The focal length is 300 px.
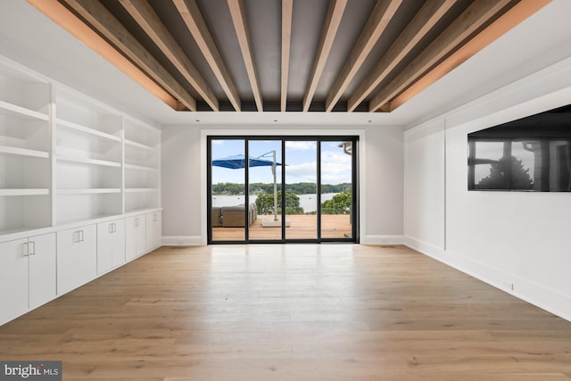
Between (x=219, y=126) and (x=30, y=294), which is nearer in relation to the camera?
(x=30, y=294)

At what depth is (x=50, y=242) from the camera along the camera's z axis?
3014 millimetres

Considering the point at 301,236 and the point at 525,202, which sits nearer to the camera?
the point at 525,202

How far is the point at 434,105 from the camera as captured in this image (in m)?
4.59

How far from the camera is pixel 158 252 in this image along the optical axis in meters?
5.24

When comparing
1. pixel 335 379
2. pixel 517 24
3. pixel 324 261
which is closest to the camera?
pixel 335 379

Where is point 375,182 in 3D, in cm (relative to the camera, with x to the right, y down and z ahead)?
(184, -16, 606)

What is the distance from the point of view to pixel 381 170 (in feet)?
19.9

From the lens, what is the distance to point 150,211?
530cm

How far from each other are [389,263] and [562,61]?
121 inches

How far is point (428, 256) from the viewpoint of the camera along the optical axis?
4957mm

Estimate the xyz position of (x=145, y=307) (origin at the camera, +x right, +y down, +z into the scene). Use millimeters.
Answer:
(-1366, 1144, 2887)

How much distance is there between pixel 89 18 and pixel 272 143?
13.4 ft

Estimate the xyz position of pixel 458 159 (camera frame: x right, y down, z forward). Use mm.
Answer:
(2489, -450, 4254)

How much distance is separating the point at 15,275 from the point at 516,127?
5.05m

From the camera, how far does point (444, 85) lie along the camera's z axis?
368 cm

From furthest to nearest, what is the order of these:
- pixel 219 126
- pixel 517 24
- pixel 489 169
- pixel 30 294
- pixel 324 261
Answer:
pixel 219 126 > pixel 324 261 > pixel 489 169 > pixel 30 294 > pixel 517 24

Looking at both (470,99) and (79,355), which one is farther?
(470,99)

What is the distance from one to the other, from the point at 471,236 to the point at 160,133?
5586mm

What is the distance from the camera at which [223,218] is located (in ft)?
20.9

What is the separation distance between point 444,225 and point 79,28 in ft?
16.7

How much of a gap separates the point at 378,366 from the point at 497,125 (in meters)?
3.03

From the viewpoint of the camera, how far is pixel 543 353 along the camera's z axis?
207 centimetres
